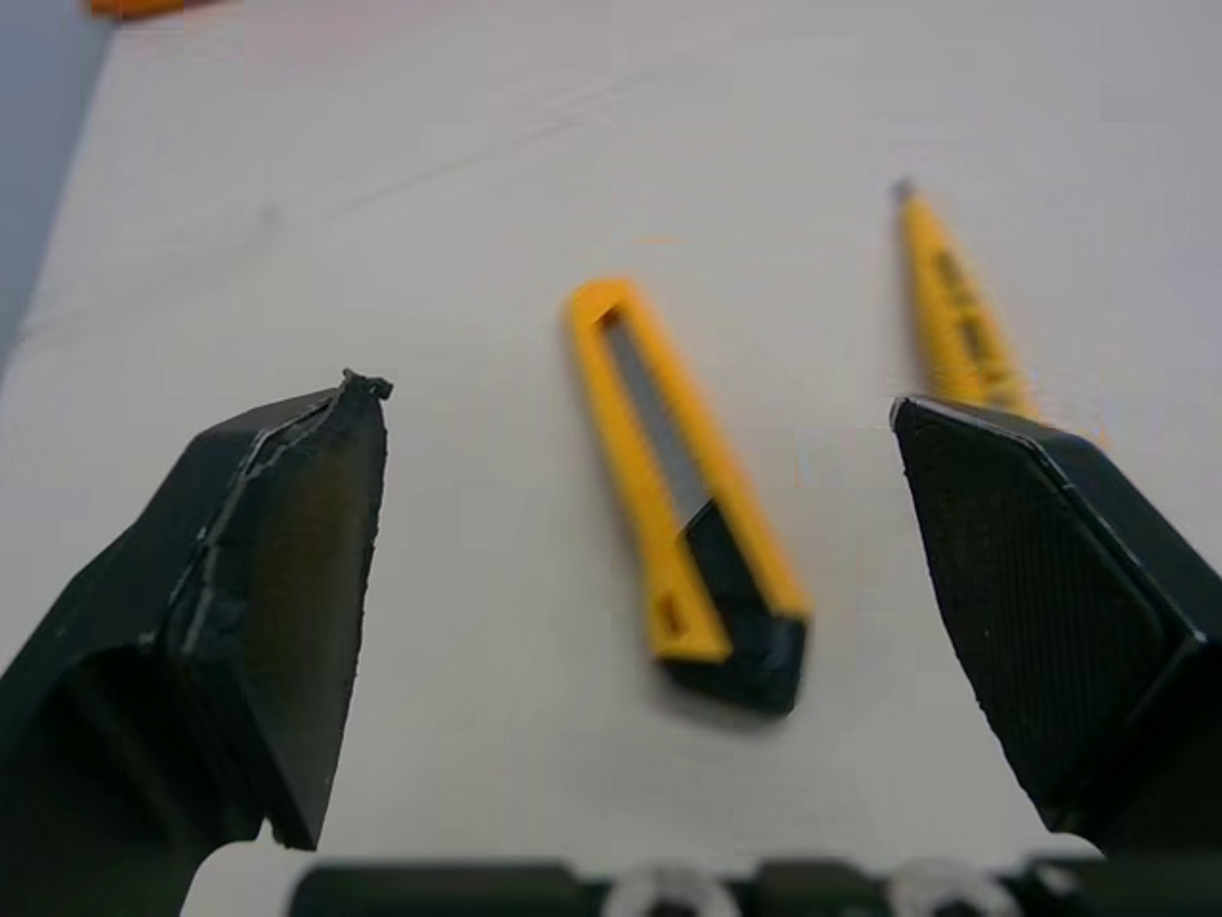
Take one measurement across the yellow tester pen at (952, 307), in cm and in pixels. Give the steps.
True size ~ 2.2 cm
Endpoints: (913, 325), (981, 295)
Apparent size = sqrt((981 - 913)**2 + (325 - 295)**2) = 74 px
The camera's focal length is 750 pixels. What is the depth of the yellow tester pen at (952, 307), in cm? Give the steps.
Depth = focal length * true size / apparent size = 750 * 2.2 / 74 = 22.3 cm
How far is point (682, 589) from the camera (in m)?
0.185
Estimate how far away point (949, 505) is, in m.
0.086
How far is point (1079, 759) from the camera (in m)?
0.065
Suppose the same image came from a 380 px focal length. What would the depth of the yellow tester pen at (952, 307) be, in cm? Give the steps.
Depth = focal length * true size / apparent size = 380 * 2.2 / 74 = 11.3 cm
